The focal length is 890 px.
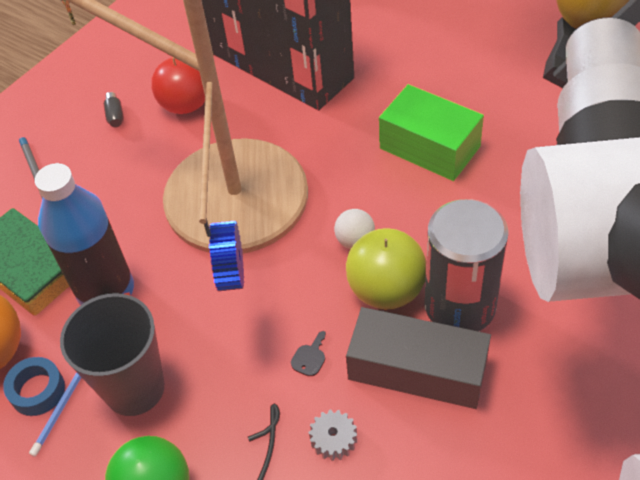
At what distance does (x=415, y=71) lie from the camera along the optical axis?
102.9cm

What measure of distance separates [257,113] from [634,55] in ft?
1.528

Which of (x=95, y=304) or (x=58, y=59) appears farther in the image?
(x=58, y=59)

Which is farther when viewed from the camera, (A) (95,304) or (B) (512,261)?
(B) (512,261)

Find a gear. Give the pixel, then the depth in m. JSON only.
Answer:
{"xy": [226, 256], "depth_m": 0.702}

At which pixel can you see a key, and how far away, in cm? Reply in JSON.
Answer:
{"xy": [309, 357], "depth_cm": 80.7}

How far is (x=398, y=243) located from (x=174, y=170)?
279 millimetres

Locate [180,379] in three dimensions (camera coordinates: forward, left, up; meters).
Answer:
(0.806, 0.126, -0.126)

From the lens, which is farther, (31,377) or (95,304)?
(31,377)

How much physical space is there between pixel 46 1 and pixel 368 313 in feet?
5.751

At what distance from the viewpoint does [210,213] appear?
0.903m

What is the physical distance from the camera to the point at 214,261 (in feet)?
2.296

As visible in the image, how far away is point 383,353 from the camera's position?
75.8 centimetres

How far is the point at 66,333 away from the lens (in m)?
0.734

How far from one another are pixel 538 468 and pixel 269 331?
26.7 centimetres

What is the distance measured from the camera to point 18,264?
0.861m

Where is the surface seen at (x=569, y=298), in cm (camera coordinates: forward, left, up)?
(58.0, -16.3, -3.8)

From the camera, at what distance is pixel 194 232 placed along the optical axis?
2.920ft

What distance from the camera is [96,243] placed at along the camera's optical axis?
2.568 ft
